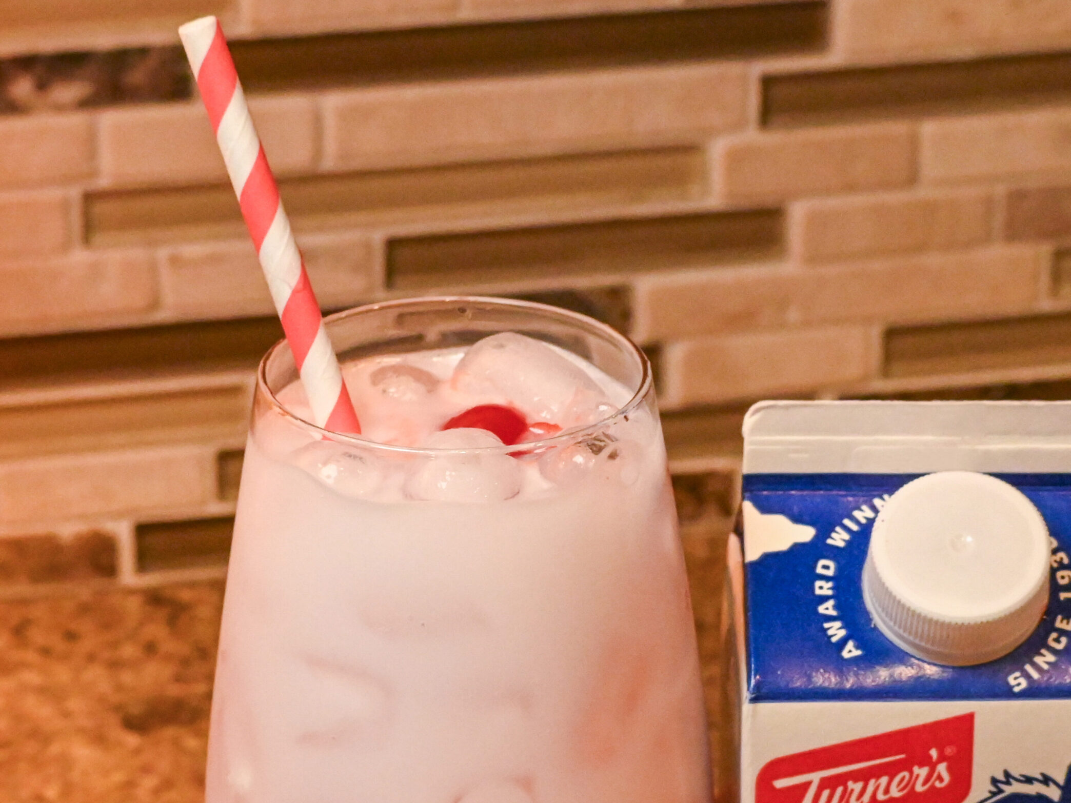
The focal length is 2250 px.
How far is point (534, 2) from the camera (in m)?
0.55
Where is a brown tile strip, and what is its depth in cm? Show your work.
Position in the image: (399, 196)
Edge pixels: (84, 222), (704, 169)
Span in the image = √((704 − 84)² + (222 − 169)²) = 622 px
Real span ≈ 15.8 cm
Depth = focal length × real span / span in the image = 2250 × 15.8 / 622 = 57.2 cm
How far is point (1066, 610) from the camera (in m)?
0.38
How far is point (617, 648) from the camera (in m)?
0.36
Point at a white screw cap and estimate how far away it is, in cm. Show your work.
Position in the image: (957, 568)
Edge pixels: (943, 663), (973, 473)
Span in the image = √((973 − 943)² + (663 − 473)²) = 192 px
Real span ≈ 3.2 cm
Depth = focal length × real span / span in the image = 2250 × 3.2 / 192 = 37.5 cm
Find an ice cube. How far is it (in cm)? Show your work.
Position in the image: (527, 381)
Edge pixels: (461, 361), (604, 403)
Span in the image = √((604 − 461)² + (403 − 361)²) = 149 px
Real span ≈ 2.5 cm
Depth = focal length × real span / span in the image = 2250 × 2.5 / 149 = 37.8 cm
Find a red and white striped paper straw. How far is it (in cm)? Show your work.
Position in the image: (268, 224)
Edge pixels: (197, 20), (351, 433)
Span in the image = √((351 − 197)² + (433 − 20)²) = 441 px
Real span ≈ 7.1 cm
Depth = focal length × real span / span in the image = 2250 × 7.1 / 441 = 36.2 cm
